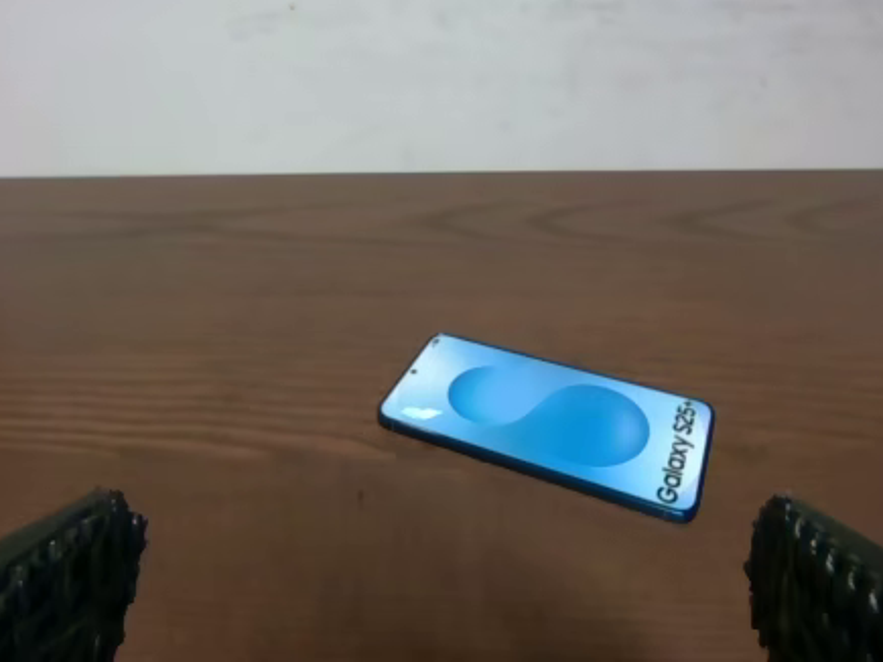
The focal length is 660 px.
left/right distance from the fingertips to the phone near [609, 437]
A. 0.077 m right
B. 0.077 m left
A
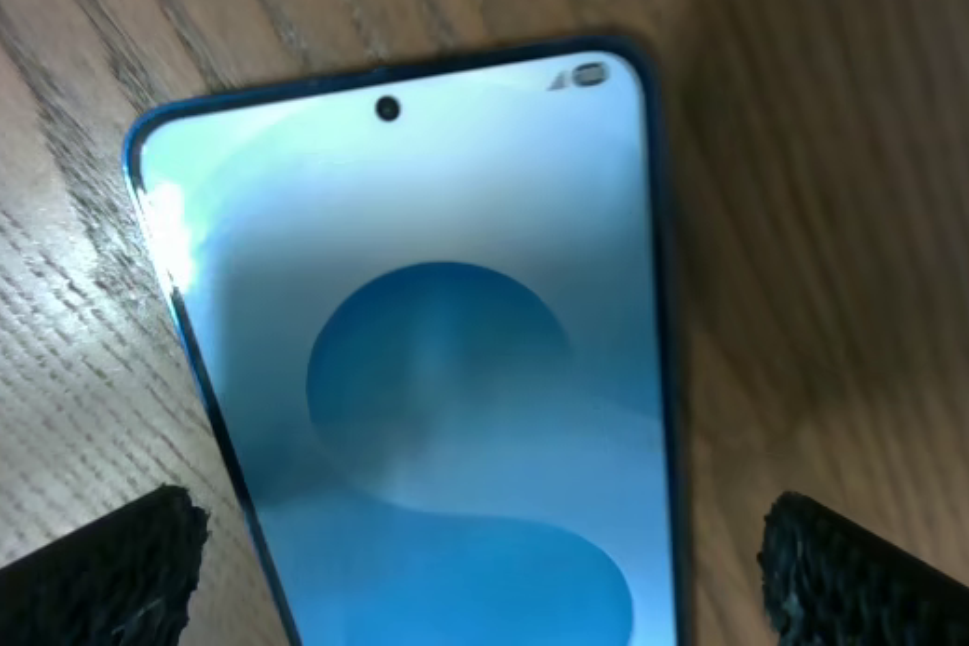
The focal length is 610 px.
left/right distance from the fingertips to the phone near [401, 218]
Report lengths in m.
0.012 m left.
